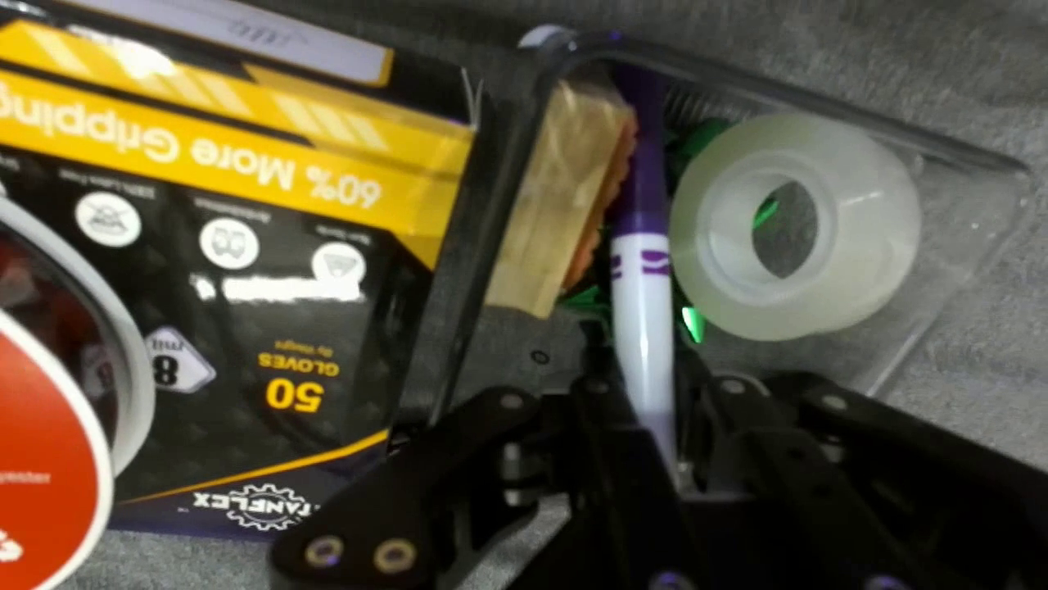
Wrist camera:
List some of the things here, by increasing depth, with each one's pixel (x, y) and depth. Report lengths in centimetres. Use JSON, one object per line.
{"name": "clear tape roll", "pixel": [68, 276], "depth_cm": 11.7}
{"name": "clear tape roll", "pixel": [865, 200], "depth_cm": 13.1}
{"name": "green plastic object", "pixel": [682, 150], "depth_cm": 16.6}

